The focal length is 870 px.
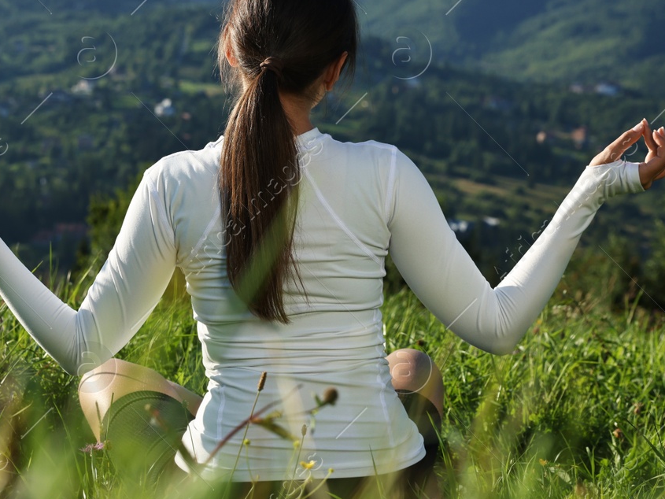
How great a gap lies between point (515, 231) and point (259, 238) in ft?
184

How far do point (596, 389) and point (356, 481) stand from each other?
68.1 inches

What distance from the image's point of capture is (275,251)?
1844 mm

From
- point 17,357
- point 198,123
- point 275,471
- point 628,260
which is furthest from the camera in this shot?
point 198,123

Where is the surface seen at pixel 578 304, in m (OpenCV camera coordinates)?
(1.25, 0.28, 4.62)

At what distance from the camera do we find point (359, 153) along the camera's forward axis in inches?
75.4

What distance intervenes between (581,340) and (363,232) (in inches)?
81.3

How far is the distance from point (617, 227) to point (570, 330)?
7592 centimetres

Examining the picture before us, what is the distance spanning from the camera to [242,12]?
197 centimetres

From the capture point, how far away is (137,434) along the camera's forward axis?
2.11 m

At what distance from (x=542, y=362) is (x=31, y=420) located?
190cm

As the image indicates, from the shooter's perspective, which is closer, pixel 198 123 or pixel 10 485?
pixel 10 485

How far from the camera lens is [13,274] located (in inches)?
75.9

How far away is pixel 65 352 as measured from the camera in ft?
6.51

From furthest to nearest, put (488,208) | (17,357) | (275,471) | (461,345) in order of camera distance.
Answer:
1. (488,208)
2. (461,345)
3. (17,357)
4. (275,471)

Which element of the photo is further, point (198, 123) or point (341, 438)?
point (198, 123)

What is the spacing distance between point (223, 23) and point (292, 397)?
3.09 ft

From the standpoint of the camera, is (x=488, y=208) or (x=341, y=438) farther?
(x=488, y=208)

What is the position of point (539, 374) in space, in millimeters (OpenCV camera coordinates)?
(748, 452, 3288)

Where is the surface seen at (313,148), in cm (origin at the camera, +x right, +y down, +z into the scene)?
(-4, -22, 192)

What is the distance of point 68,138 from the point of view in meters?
70.0

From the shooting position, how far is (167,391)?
233 cm

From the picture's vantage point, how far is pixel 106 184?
55.1m
